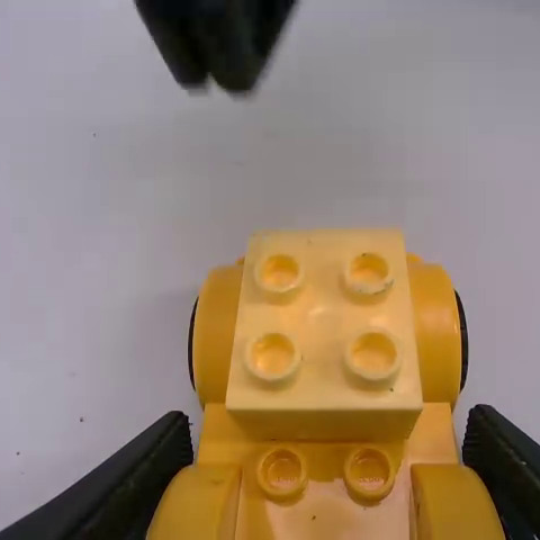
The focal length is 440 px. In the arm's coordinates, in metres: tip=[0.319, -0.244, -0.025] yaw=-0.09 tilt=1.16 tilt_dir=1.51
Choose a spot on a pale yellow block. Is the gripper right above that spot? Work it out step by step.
Pale yellow block: pixel (325, 321)
Spot straight below the gripper: (328, 433)
Gap right in the picture ≈ 0.001 m
Gap up in the picture ≈ 0.011 m
Picture right, in the arm's axes = (cos(yaw), sin(yaw)) = (cos(-0.09), sin(-0.09)) = (0.996, -0.090)
Picture up, in the arm's axes = (-sin(yaw), cos(yaw)) = (0.090, 0.996)
Move = gap right × picture right + gap up × picture up = 0.001 × (0.996, -0.090) + 0.011 × (0.090, 0.996) = (0.002, 0.011) m
Goal = tip + move = (0.319, -0.244) + (0.002, 0.011) = (0.321, -0.233) m
Length of the move = √(0.002² + 0.011²) = 0.011 m
Lined up (within 0.02 m)? 0.011 < 0.02, so yes
